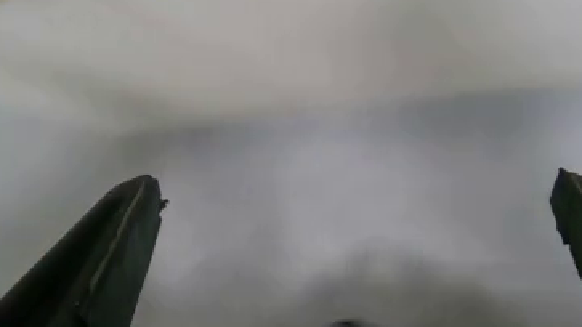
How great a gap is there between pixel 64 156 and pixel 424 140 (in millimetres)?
563

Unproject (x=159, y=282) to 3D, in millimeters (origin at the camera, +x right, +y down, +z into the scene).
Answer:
(-277, 255, 1116)

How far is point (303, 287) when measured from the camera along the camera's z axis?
3.012ft

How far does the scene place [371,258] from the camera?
852 millimetres

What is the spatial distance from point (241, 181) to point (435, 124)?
395 millimetres

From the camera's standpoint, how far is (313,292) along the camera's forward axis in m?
0.904

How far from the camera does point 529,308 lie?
2.297 ft

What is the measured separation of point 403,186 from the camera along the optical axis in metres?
0.845

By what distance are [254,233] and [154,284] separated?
280 millimetres

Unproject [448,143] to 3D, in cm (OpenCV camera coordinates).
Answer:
(24.6, -3.1, 80.9)

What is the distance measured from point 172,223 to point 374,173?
47.3 cm

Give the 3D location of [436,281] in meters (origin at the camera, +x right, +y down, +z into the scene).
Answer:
(0.225, 0.181, 0.783)

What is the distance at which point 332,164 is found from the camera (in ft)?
3.013

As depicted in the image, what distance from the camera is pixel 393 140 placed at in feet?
2.818

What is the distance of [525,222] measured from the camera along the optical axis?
72.9cm

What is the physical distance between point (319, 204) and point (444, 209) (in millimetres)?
227

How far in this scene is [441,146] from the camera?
32.03 inches

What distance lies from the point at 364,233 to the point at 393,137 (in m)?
0.167
